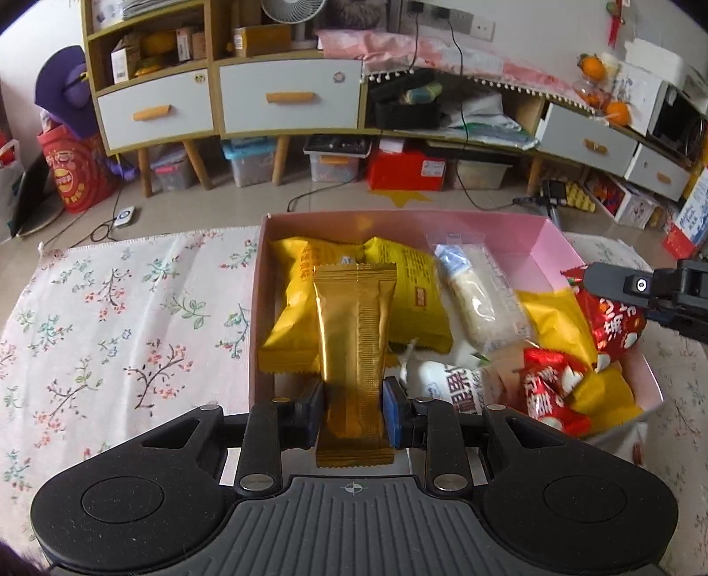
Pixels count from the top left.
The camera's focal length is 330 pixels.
The pink box at (549, 248) is at a depth of 10.3 inches.
Pixel (369, 149) is at a depth of 33.9 inches.
The floral cloth at (124, 328) is at a depth of 8.2 inches.
The gold wrapped bar at (354, 337) is at a depth of 5.2 inches.
